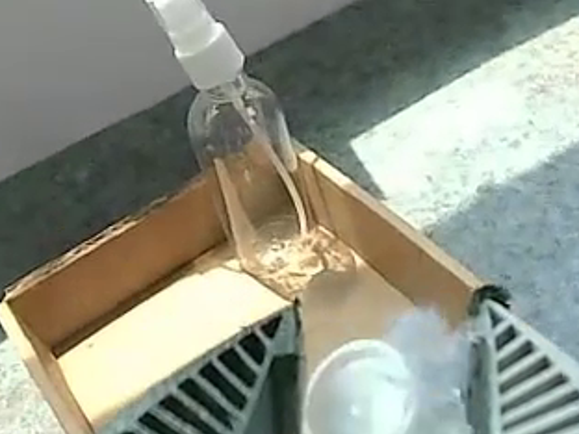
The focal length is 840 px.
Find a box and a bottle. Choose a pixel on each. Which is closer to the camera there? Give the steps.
Box: pixel (149, 293), depth ≈ 39.7 cm
Bottle: pixel (240, 136), depth ≈ 35.0 cm
Compare the depths: 35.0 < 39.7
Closer to the camera: bottle
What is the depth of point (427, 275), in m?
0.344
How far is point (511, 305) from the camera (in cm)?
36.0
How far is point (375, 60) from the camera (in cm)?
50.5
